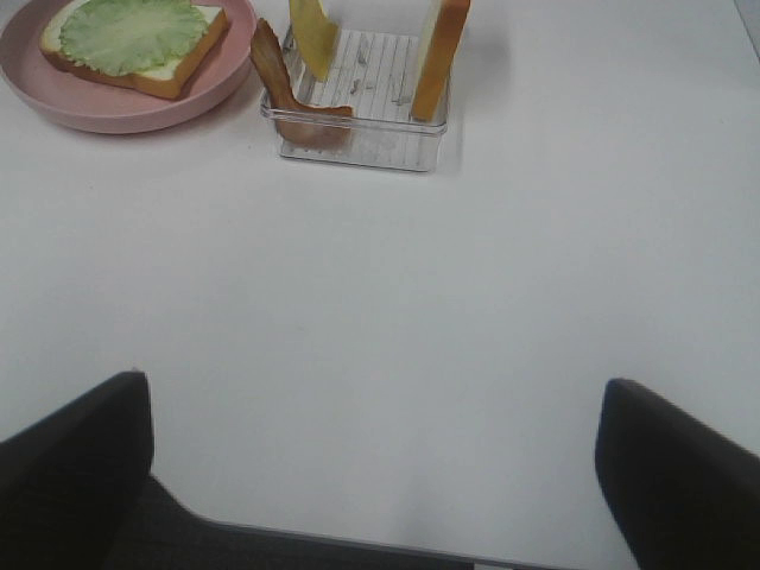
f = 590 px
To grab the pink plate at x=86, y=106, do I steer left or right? Confirmed: left.
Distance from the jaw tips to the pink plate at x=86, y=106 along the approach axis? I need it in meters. 0.387 meters.
